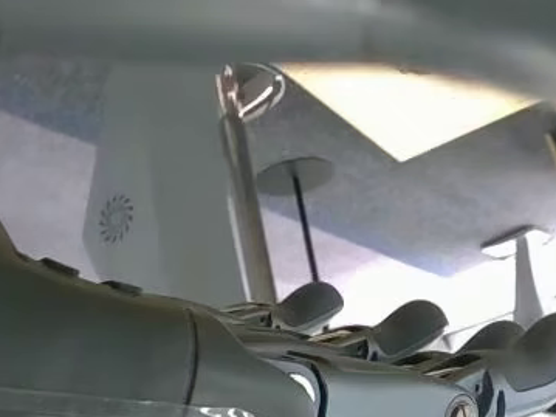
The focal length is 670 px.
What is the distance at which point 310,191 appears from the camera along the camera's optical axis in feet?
8.90

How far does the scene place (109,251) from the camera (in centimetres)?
132.4

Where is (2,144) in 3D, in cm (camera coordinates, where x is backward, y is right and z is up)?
(-199.9, -75.2, 18.0)

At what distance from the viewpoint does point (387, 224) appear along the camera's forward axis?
3.28 meters

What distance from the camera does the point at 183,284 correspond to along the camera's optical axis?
1220 mm

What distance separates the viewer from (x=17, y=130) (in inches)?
76.67

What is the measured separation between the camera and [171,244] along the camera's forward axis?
4.069ft

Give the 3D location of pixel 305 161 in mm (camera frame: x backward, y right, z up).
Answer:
(-2461, 111, 171)

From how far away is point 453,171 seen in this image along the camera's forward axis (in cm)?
281.2

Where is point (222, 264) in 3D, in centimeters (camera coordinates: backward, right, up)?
(-130.5, -9.9, -10.4)

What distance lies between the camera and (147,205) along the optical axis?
127.3cm

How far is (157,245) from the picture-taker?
123.4cm
